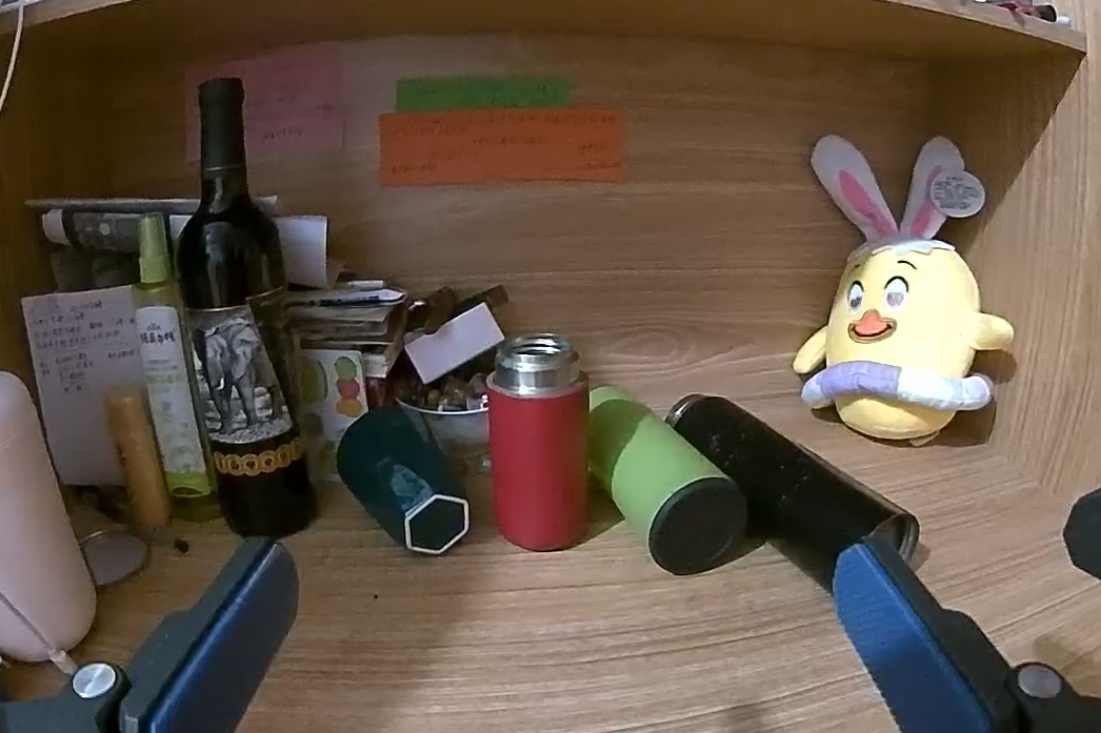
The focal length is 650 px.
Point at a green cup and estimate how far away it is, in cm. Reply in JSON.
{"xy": [669, 493], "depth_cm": 35.8}
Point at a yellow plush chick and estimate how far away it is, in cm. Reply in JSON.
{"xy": [897, 346], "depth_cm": 48.5}
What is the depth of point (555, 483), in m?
0.39
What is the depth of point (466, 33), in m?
0.49
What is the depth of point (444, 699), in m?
0.28
